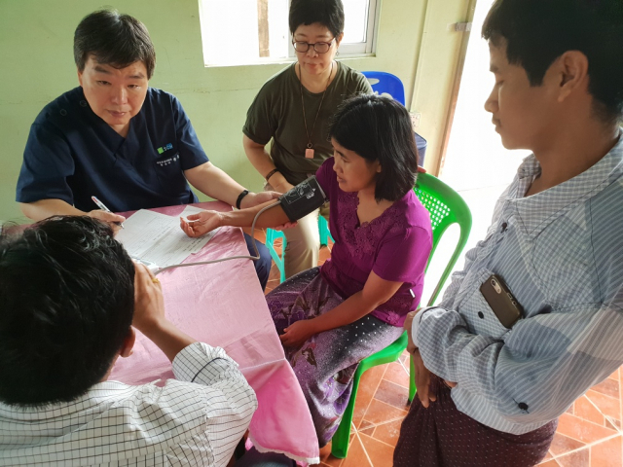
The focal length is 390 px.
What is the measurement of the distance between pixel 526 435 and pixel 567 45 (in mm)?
718

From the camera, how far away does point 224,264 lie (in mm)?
1098

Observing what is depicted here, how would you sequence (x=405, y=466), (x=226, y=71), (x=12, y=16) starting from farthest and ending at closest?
(x=226, y=71)
(x=12, y=16)
(x=405, y=466)

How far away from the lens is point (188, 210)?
139 centimetres

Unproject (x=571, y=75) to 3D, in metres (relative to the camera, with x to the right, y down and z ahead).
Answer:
(0.38, -0.23, 0.57)

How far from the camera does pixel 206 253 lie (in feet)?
3.78

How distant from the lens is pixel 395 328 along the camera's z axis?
4.19 feet

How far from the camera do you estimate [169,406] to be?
23.9 inches

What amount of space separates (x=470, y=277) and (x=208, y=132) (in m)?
2.06

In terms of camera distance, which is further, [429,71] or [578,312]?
[429,71]

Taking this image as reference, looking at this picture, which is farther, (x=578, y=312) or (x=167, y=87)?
(x=167, y=87)

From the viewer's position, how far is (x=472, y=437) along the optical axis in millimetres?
832

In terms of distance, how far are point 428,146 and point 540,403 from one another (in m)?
2.71

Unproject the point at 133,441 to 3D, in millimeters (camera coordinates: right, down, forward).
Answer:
(-247, 289, 548)

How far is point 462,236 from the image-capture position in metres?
1.28

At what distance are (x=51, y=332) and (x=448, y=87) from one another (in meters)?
2.97

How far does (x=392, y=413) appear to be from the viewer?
159cm

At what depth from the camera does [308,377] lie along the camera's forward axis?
1.12 m

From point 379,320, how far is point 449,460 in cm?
45

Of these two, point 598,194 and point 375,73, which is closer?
point 598,194

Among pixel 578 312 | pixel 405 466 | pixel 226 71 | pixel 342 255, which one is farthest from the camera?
pixel 226 71

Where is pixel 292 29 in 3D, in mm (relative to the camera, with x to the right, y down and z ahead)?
(-83, -895, 1727)

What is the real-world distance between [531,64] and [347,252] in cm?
82
